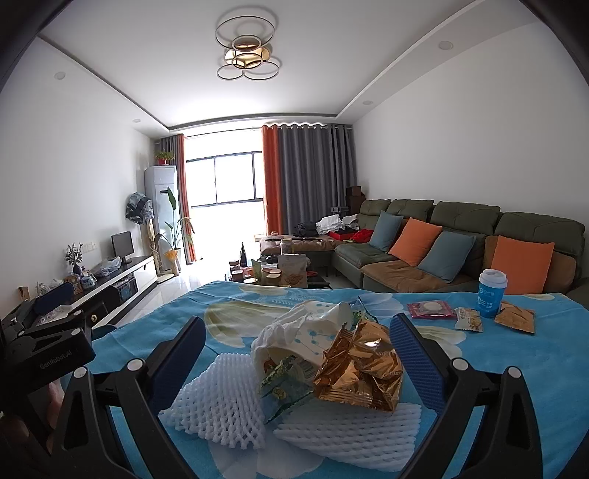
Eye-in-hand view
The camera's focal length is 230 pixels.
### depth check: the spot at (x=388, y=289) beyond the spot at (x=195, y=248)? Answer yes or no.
no

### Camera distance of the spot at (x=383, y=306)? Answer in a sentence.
In this image, the depth of the spot at (x=383, y=306) is roughly 1.3 feet.

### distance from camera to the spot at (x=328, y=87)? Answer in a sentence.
The spot at (x=328, y=87) is at a depth of 7.6 feet.

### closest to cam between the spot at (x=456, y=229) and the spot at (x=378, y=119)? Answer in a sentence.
Checking the spot at (x=456, y=229) against the spot at (x=378, y=119), the one with less depth is the spot at (x=456, y=229).

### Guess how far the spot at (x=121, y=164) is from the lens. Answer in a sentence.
The spot at (x=121, y=164) appears at a camera distance of 7.2 feet.

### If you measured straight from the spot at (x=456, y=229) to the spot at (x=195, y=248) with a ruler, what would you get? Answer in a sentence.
The Euclidean distance from the spot at (x=456, y=229) to the spot at (x=195, y=248) measures 12.7 feet.

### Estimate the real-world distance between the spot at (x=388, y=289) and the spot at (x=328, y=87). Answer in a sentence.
The distance separating the spot at (x=388, y=289) and the spot at (x=328, y=87) is roughly 8.4 feet.

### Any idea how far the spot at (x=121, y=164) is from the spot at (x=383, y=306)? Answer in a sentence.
Taking depth into account, the spot at (x=121, y=164) and the spot at (x=383, y=306) are 11.2 feet apart.

